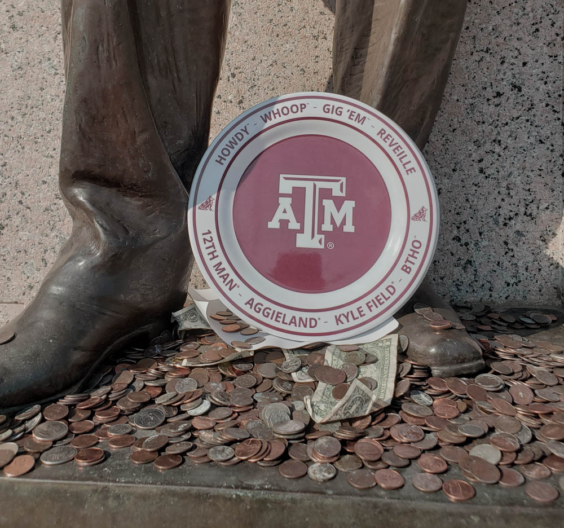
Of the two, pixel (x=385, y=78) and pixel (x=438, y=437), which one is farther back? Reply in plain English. Farther: pixel (x=385, y=78)
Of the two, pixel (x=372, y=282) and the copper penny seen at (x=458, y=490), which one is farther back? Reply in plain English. Farther: pixel (x=372, y=282)
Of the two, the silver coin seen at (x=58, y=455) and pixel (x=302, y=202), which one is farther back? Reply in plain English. Farther: pixel (x=302, y=202)
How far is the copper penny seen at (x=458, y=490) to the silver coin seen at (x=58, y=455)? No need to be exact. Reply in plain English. Just about 24 cm.
